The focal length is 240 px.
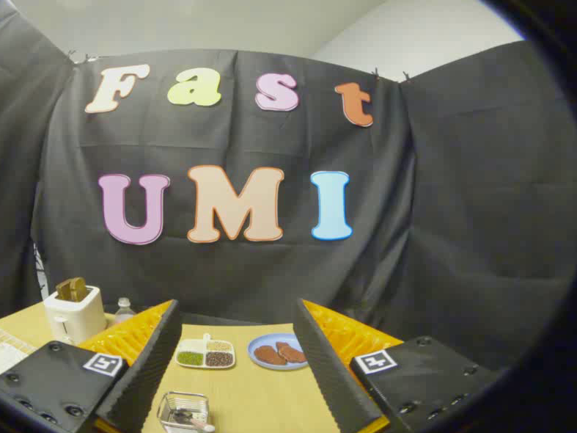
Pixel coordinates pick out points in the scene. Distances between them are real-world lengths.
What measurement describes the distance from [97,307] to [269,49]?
2428 mm

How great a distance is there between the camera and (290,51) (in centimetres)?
176.6

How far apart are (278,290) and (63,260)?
90.5 cm

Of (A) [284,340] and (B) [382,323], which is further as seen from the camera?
(B) [382,323]

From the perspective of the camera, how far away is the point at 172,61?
31.97 inches

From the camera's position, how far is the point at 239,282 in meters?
0.827

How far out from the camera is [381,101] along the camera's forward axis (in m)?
0.993

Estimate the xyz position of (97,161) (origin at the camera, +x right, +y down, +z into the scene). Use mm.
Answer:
(-756, -253, 716)

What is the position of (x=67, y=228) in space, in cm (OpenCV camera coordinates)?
(-87.5, 6.8, 65.9)

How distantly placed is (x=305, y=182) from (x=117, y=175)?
0.735 m

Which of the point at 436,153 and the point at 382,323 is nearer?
the point at 436,153

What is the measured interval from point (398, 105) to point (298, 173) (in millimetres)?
694

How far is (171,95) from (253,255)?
0.834 meters

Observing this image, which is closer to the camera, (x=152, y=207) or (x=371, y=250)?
(x=152, y=207)

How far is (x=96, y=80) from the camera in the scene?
69.1 centimetres

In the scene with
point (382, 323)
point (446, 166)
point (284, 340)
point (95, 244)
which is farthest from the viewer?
point (382, 323)

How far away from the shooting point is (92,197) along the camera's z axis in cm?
70.4

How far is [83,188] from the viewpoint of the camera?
68.8cm

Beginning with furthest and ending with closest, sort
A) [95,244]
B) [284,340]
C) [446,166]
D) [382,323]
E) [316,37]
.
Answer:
1. [316,37]
2. [382,323]
3. [446,166]
4. [95,244]
5. [284,340]

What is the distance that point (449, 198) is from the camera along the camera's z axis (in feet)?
2.614

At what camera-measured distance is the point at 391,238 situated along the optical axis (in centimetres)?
93.7

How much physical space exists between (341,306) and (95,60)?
5.939 ft

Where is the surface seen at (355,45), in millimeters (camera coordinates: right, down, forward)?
(608, -1454, 1327)
